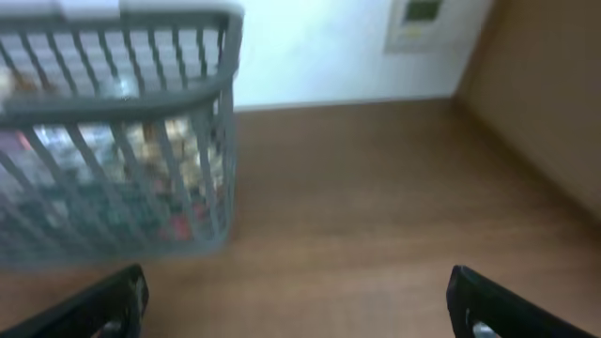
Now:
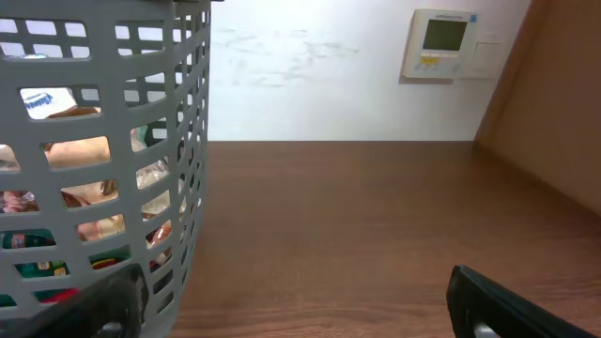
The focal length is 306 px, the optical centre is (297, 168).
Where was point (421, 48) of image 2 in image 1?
[401, 23]
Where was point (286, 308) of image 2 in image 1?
[292, 224]
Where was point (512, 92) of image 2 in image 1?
[483, 55]
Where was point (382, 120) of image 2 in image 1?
[372, 84]
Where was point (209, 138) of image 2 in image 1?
[234, 107]
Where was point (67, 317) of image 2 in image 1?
on the gripper
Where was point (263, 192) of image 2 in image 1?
[277, 151]
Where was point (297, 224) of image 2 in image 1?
[300, 174]
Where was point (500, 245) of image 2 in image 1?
[438, 184]
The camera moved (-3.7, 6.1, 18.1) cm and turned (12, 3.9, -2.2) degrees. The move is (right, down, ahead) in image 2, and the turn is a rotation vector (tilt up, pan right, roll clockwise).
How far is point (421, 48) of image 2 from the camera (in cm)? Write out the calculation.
Match in image 1: (401, 23)
Lens distortion: small
Without the rotation = (401, 23) rotated by (-12, -3.9, 2.2) degrees = (376, 101)
Disparity in y = 101 - 48 = 53 px
Pixels from centre = 101 - 168 = -67 px
Depth = (focal length × move down - pixels from centre × move ahead) / disparity = (306 × 6.1 - (-67) × 18.1) / 53 = (1866.6 - (-1212.7)) / 53 = 3079.3 / 53 = 58.1 cm
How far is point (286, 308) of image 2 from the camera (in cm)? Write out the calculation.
Match in image 1: (292, 224)
Lens distortion: small
Without the rotation = (292, 224) rotated by (-12, -3.9, 2.2) degrees = (266, 294)
Disparity in x = 266 - 286 = -20 px
Pixels from centre = 266 - 297 = -31 px
Depth = (focal length × move right - pixels from centre × move ahead) / disparity = (306 × (-3.7) - (-31) × 18.1) / (-20) = (-1132.2 - (-561.1)) / (-20) = -571.1 / (-20) = 28.6 cm
